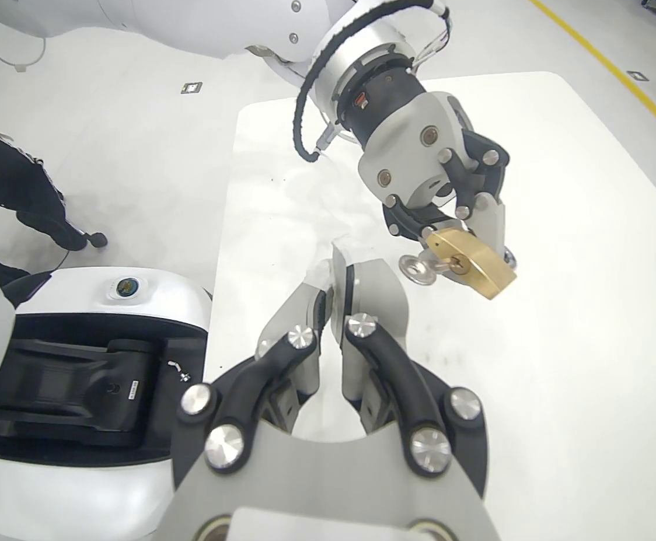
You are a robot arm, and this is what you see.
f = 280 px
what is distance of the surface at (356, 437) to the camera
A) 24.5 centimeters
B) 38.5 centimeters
A
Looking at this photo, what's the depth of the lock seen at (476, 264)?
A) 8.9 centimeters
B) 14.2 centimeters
B
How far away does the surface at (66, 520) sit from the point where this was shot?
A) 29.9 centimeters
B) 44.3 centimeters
B
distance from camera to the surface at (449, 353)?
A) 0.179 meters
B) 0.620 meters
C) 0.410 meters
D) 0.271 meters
D
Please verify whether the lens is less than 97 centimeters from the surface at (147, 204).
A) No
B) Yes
A
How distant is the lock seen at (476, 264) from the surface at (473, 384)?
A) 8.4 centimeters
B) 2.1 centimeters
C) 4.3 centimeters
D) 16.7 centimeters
D
